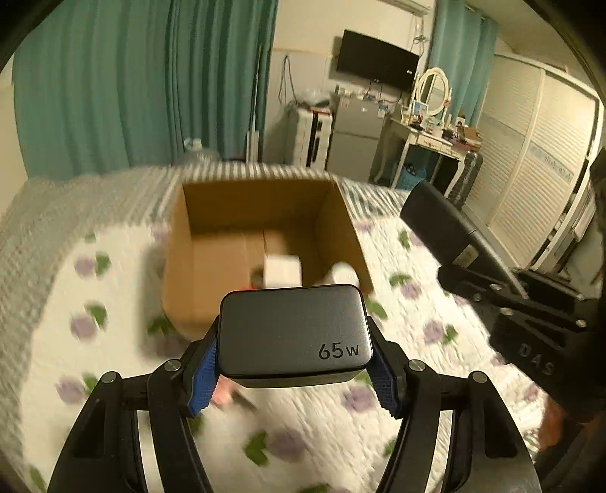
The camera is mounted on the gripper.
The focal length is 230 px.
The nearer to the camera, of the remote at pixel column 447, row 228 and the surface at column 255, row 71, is the remote at pixel column 447, row 228.
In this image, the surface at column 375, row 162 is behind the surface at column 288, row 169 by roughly 1.51 m.
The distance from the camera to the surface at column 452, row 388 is 0.06 m.
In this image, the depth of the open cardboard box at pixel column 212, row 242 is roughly 0.35 m.
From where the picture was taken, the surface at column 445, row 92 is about 1.44 m away.
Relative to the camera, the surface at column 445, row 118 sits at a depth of 1.64 m.
